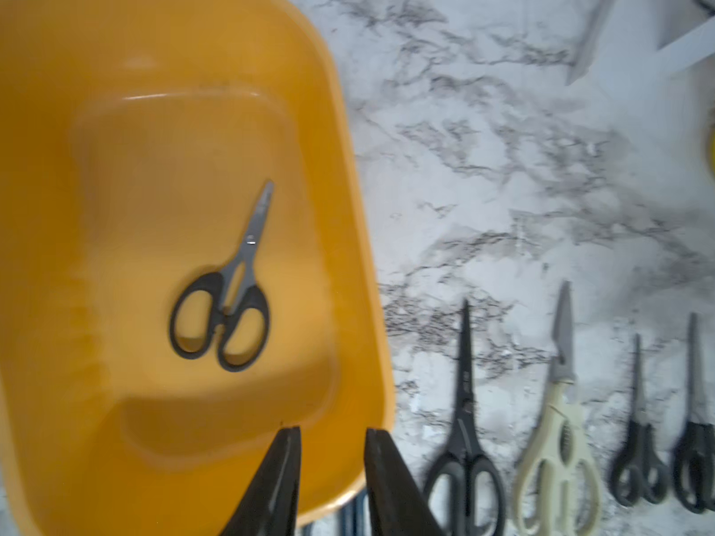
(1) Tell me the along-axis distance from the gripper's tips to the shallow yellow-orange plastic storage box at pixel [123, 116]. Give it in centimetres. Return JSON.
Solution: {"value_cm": 14.3}
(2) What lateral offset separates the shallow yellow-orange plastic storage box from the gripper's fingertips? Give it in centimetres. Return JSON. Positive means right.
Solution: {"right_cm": -12.8}
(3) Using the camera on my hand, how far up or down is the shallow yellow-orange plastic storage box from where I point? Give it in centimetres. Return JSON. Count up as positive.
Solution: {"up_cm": 8.5}
